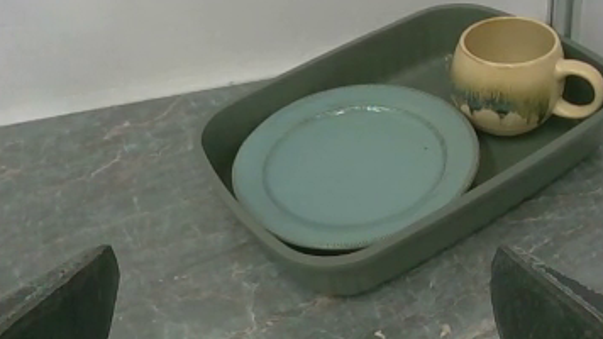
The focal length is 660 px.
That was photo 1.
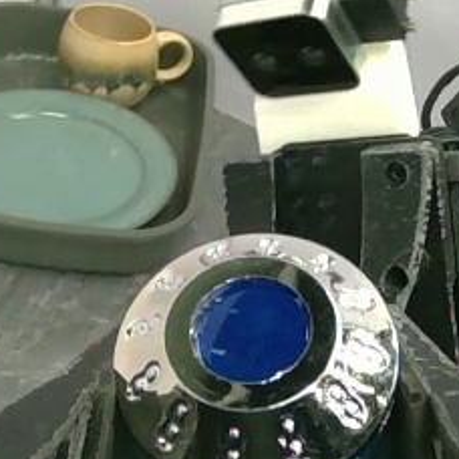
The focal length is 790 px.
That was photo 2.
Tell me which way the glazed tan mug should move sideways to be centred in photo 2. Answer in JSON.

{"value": "right"}

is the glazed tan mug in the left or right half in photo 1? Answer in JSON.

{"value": "right"}

